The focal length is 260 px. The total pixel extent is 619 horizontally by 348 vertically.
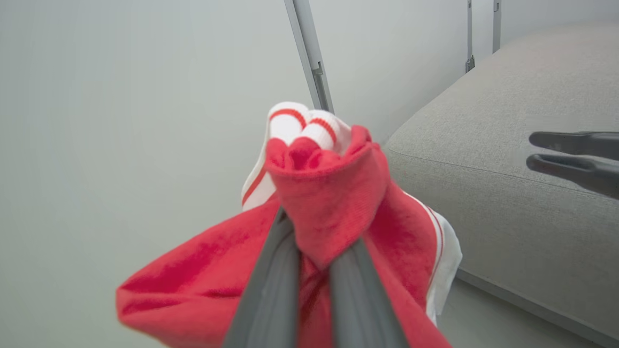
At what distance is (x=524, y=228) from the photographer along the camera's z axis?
36.0 cm

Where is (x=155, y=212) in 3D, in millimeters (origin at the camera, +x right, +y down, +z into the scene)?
(-285, 71, 494)

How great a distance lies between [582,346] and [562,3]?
1.232 m

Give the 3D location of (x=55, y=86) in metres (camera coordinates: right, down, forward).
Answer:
(-0.364, -0.124, 0.363)

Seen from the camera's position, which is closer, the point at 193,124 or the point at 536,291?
the point at 536,291

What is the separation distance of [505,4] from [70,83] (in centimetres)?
158.5

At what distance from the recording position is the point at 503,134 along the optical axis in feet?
1.345

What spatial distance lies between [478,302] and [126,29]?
83.7cm

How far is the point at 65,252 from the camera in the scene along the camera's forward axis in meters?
0.414

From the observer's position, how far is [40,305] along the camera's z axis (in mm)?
405

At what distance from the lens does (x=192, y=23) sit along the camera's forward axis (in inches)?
18.21

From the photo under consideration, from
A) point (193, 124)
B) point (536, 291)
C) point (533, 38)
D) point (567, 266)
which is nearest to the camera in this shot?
point (567, 266)

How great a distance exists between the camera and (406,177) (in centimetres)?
50.0

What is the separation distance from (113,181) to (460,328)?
70.6 centimetres

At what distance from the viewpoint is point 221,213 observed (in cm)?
58.5

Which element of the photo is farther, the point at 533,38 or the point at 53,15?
the point at 533,38

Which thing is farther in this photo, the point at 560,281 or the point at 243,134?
the point at 243,134

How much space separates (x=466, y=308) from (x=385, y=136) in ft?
1.996

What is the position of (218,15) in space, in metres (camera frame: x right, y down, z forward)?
(-0.176, -0.305, 0.489)

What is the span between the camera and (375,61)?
2.757ft

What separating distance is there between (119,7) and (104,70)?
3.99 inches

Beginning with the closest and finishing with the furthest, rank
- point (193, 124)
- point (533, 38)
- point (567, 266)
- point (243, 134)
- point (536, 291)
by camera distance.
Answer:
point (567, 266) < point (536, 291) < point (193, 124) < point (243, 134) < point (533, 38)

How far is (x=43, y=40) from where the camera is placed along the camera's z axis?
0.343 metres
